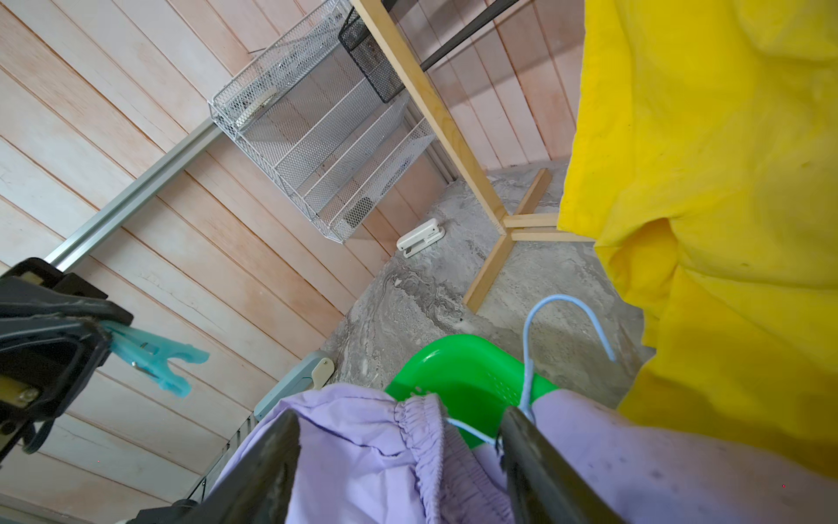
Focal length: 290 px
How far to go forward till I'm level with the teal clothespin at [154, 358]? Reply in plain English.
The teal clothespin at [154, 358] lies ahead of the gripper tips, along the gripper axis, by 0.057 metres.
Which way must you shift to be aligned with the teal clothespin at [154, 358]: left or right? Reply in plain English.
To grasp the teal clothespin at [154, 358], the jaws have to slide left.
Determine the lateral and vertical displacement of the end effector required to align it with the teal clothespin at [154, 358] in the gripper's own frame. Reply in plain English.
To center the teal clothespin at [154, 358] on the tool axis, the gripper moves 0.138 metres to the left and 0.030 metres down.
